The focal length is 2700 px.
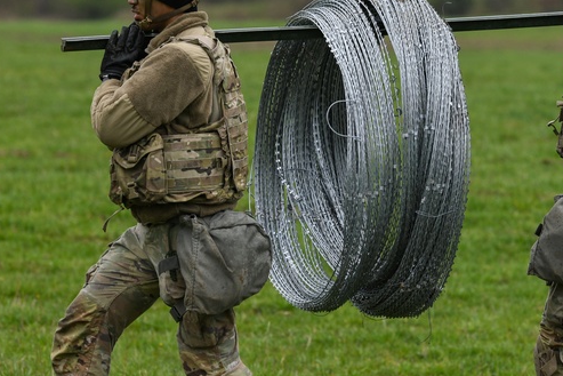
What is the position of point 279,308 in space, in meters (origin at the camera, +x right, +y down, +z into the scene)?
(-0.02, 0.86, 19.30)

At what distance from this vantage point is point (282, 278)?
13370mm

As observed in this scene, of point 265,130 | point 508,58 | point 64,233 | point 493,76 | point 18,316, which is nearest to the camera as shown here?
point 265,130

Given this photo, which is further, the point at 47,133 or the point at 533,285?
the point at 47,133

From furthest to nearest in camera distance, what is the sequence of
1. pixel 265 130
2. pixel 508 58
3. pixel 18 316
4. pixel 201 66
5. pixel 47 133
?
pixel 508 58
pixel 47 133
pixel 18 316
pixel 265 130
pixel 201 66

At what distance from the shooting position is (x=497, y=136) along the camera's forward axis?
33.7 m

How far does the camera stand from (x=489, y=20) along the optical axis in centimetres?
1295

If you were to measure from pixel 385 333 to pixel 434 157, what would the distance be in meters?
6.57

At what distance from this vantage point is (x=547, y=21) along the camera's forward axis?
12.6 m

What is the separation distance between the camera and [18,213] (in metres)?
24.5

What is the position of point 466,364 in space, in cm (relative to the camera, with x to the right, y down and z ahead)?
(113, 108, 1652)

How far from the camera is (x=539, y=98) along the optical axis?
4051 cm

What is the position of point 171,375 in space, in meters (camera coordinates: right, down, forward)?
(-0.61, 1.05, 15.18)

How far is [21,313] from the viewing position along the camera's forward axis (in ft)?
59.1

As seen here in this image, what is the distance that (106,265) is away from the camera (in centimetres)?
1127

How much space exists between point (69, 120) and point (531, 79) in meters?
13.5

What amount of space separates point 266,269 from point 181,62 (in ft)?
3.41

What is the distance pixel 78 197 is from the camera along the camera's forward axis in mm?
25771

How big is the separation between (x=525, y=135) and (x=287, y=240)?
67.0 ft

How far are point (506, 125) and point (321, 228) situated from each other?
865 inches

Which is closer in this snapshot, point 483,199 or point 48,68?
point 483,199

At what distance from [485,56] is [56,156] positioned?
3453 cm

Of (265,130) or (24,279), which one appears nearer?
(265,130)
